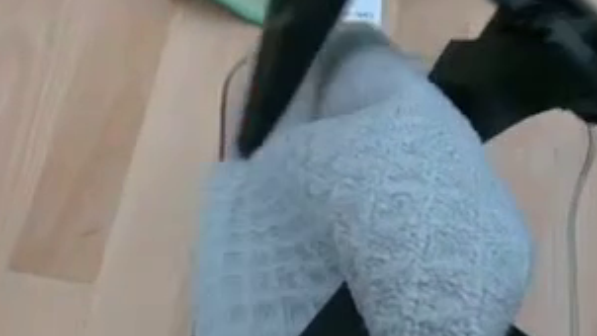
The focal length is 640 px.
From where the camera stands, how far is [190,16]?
0.415 metres

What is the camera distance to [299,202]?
0.119 meters

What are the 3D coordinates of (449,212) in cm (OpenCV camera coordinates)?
(2.2, 0.7, 9.4)

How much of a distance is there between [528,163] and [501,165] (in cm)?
1.8

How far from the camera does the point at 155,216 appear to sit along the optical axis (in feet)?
1.212

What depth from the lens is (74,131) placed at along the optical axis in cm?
38.4

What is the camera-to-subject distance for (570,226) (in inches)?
14.95

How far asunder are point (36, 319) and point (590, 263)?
31.6cm

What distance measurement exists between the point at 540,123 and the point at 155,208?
244mm

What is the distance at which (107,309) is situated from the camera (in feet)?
1.148

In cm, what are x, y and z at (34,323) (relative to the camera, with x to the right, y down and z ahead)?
(-14.1, 8.3, 34.5)

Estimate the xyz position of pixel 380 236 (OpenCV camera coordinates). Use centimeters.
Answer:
(1.2, 1.0, 9.3)

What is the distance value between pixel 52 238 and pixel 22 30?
13.5 cm

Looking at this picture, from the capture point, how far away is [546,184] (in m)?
0.388

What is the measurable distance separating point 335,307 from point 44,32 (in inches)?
14.54

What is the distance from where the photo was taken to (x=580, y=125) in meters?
0.403

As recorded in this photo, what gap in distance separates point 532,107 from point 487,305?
0.120 meters

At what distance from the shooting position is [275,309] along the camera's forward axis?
0.120 metres
